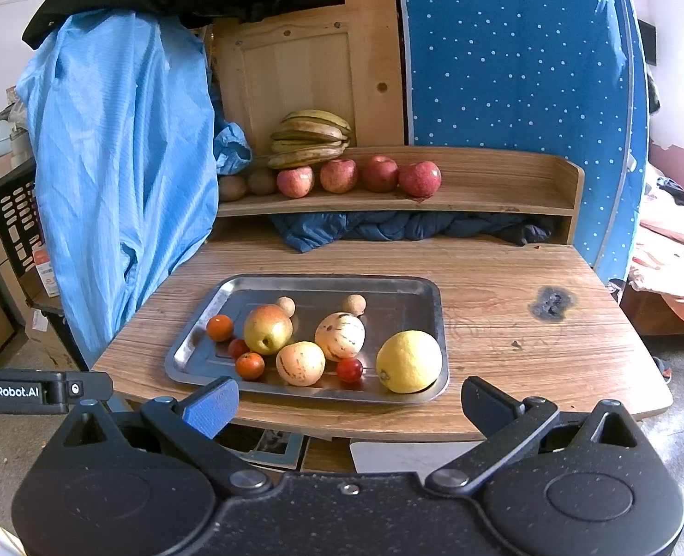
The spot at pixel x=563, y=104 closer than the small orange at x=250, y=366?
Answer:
No
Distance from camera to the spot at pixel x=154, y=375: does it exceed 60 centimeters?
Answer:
No
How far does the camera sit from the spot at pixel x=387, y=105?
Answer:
Roughly 56.4 centimeters
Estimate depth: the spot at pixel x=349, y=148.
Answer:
Roughly 60.4 centimeters
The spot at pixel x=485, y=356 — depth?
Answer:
Roughly 33.5 centimeters
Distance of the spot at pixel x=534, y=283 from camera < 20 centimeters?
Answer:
No
